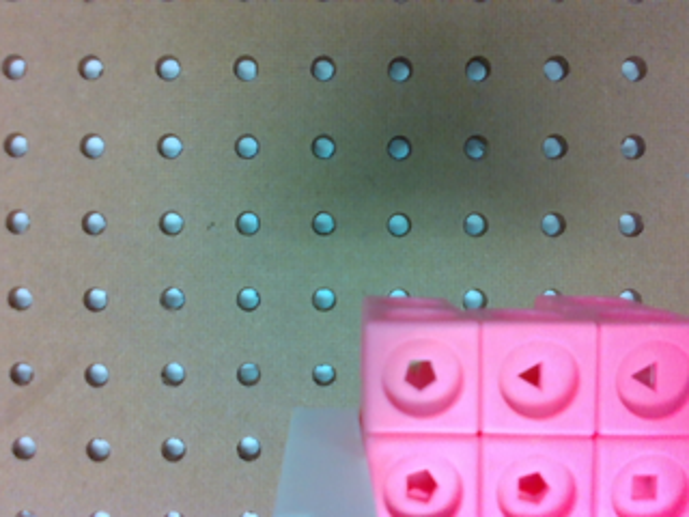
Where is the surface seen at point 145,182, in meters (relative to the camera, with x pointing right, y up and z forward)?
(-0.066, 0.025, 0.218)

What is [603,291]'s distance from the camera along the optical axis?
22.0 centimetres

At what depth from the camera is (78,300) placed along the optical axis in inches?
8.71

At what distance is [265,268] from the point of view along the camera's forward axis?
0.220 m

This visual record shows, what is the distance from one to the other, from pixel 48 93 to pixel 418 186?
12.5cm

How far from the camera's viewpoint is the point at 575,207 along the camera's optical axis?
0.716 ft

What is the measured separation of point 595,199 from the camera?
8.58 inches

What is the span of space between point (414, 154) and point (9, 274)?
0.459 ft

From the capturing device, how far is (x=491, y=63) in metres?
0.215

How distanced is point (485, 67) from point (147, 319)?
0.140 meters

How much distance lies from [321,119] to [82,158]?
0.261 ft

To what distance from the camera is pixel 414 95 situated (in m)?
0.216

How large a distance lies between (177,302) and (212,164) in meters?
0.048

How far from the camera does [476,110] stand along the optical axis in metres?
0.216

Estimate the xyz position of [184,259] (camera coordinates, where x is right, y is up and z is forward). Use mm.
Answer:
(-54, -1, 220)

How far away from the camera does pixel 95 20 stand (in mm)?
216

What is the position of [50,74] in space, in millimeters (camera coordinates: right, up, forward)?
(-96, 60, 217)

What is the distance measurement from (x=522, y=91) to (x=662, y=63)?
0.046m
